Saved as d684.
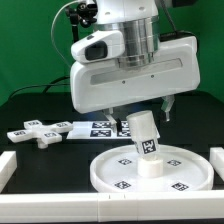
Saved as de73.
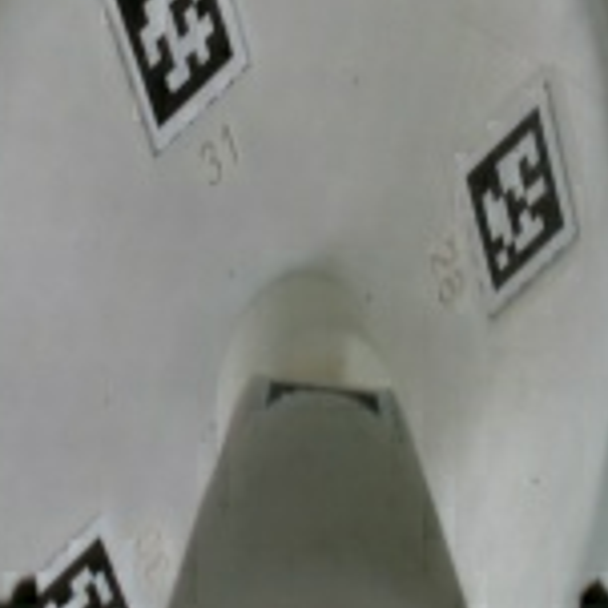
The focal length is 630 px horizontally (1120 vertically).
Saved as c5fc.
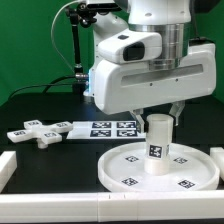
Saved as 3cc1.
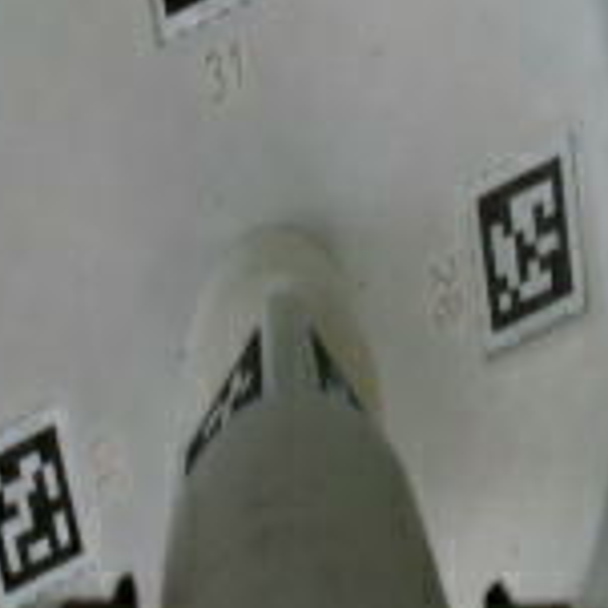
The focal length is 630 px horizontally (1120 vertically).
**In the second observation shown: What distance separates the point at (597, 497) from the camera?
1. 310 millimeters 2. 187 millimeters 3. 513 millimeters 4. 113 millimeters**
2

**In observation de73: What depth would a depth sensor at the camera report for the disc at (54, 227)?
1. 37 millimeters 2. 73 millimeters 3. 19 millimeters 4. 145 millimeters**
4

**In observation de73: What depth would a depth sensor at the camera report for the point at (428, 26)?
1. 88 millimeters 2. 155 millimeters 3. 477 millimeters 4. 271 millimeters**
2

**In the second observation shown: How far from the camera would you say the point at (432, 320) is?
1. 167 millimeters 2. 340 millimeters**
1

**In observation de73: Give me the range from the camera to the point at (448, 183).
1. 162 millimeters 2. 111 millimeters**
1

